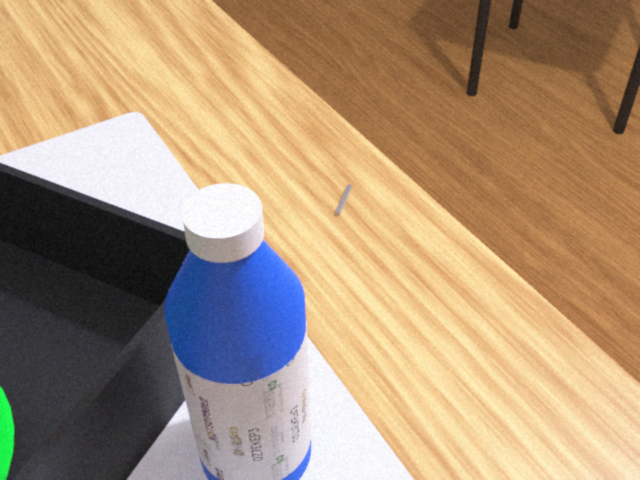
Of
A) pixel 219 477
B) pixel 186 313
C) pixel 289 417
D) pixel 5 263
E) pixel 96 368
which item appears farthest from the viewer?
pixel 5 263

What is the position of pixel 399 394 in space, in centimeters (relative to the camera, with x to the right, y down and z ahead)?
(4.5, 8.8, 43.6)

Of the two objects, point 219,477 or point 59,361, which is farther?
point 59,361

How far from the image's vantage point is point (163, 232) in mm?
423

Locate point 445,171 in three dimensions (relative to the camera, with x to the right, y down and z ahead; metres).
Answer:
(0.295, -0.161, 1.804)

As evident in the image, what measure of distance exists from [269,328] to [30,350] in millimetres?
216

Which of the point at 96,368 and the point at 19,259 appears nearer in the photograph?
the point at 96,368

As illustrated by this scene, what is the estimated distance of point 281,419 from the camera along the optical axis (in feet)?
1.137

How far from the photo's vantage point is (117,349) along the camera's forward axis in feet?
1.496

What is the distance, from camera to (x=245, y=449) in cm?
35.4

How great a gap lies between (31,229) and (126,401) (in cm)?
17.3

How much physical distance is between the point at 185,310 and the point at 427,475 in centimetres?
17.4

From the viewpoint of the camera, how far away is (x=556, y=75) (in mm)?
2081

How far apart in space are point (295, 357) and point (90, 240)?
196 millimetres

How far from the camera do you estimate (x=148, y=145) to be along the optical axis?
59.9 cm

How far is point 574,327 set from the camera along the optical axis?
18.42 inches

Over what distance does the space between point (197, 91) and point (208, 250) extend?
39.7 cm

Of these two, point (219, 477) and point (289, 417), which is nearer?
point (289, 417)

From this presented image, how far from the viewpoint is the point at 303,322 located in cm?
32.5

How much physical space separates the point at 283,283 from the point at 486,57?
1.973 meters

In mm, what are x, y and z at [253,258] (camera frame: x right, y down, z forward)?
(-26, 7, 296)

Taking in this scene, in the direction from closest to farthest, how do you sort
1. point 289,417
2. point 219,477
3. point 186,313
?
point 186,313 < point 289,417 < point 219,477

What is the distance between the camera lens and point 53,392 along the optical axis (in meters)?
0.435
